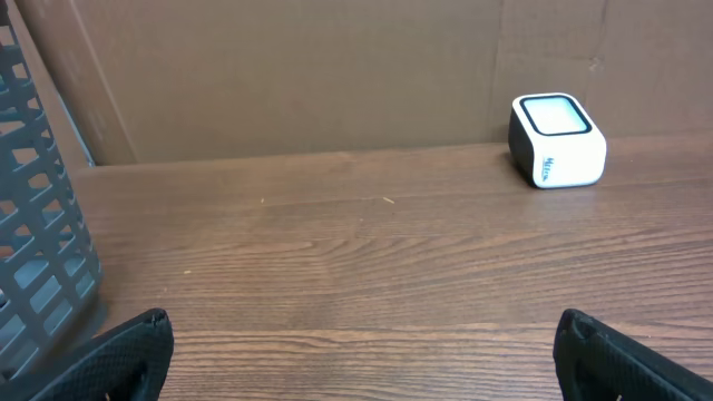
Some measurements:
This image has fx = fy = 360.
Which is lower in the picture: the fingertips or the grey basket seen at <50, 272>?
The fingertips
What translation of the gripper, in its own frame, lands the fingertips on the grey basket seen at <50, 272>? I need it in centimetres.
21.9 centimetres to the left, 8.6 centimetres down and 13.6 centimetres forward
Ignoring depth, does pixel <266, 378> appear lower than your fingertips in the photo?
Yes
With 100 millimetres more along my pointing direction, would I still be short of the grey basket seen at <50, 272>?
Yes
